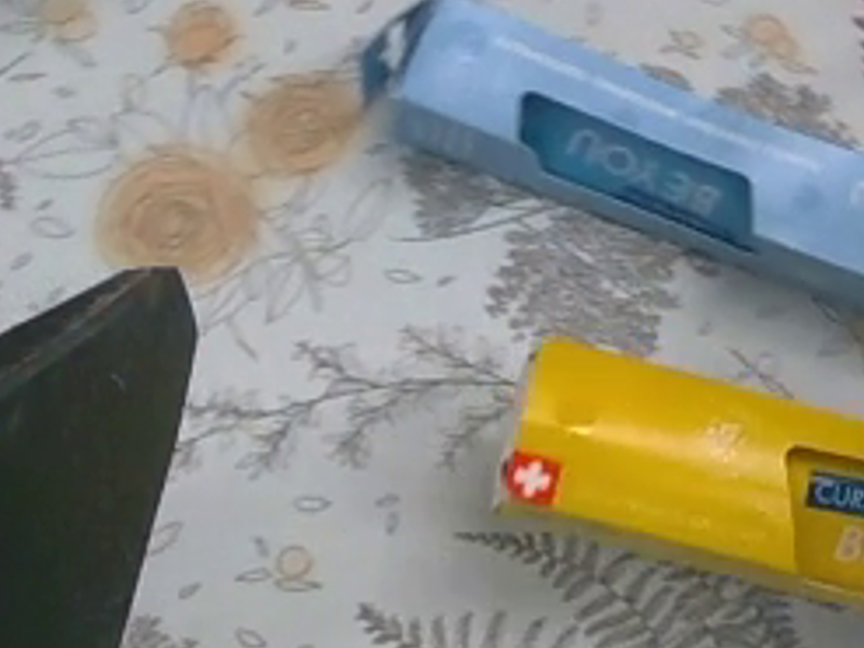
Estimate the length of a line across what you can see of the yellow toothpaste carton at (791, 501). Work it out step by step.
True size ≈ 3.7 cm
Edge pixels: (771, 581), (815, 412)
Apparent size = sqrt((815 - 771)^2 + (581 - 412)^2) = 175 px
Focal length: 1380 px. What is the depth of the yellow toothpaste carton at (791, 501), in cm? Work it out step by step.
Distance = focal length * true size / apparent size = 1380 * 3.7 / 175 = 29.2 cm
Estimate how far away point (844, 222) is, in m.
0.348
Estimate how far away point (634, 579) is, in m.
0.337
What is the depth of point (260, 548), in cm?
32.4
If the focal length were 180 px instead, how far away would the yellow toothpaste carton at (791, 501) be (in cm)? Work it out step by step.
Distance = focal length * true size / apparent size = 180 * 3.7 / 175 = 3.8 cm
